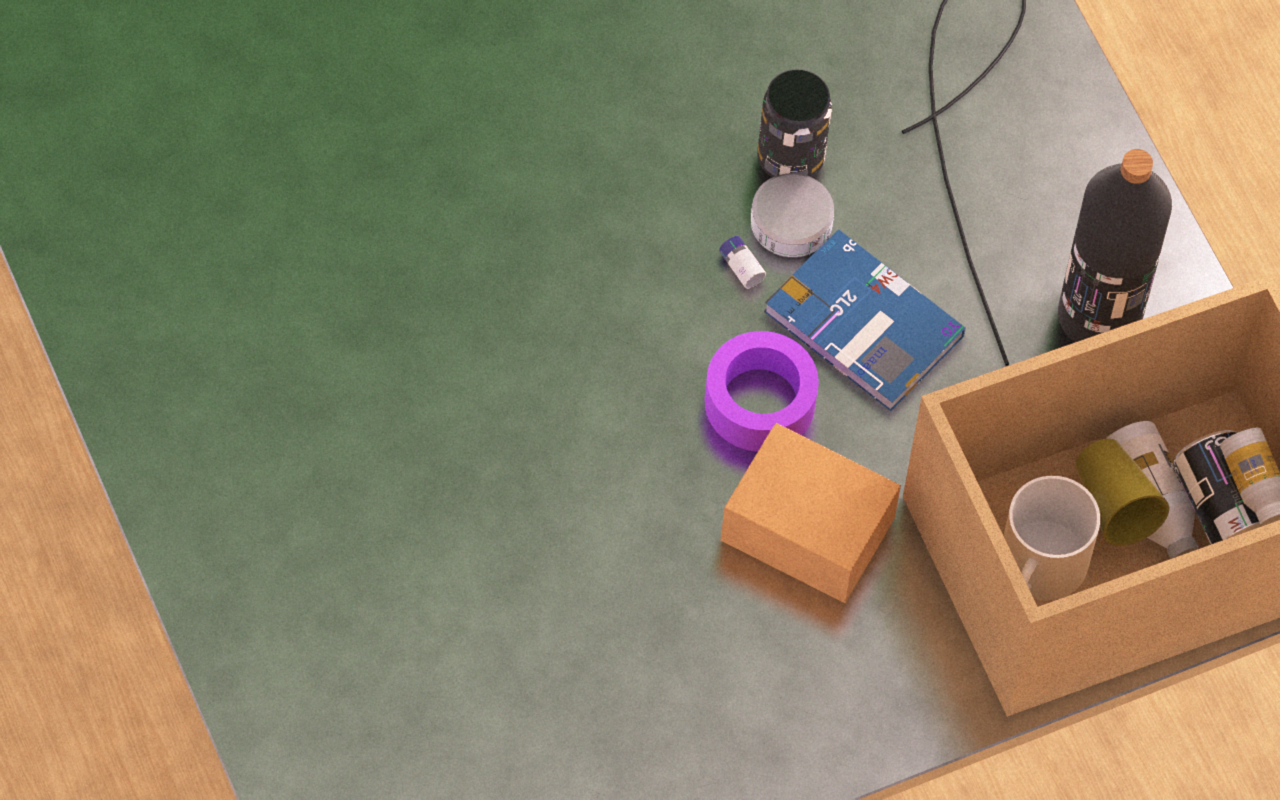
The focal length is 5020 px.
Input: what is distance between the bottle at pixel (1115, 248) and the mug at pixel (1052, 535)
A rough figure will do.
Output: 1 foot.
Input: Where along the depth axis is the spot at (729, 416), counting from the camera?
A: 17 feet B: 10 feet
Output: A
Input: Length of the straight line joining the can at pixel (792, 215) and the spot at (950, 50)?
A: 2 feet B: 1 foot
Output: B
Input: what depth is the can at pixel (792, 215) at
A: 34 feet B: 17 feet
Output: B
